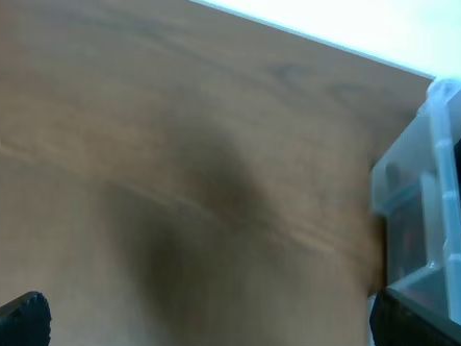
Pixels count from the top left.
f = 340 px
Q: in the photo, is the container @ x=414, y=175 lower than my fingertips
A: no
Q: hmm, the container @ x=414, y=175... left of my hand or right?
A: right
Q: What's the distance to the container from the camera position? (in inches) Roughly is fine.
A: 13
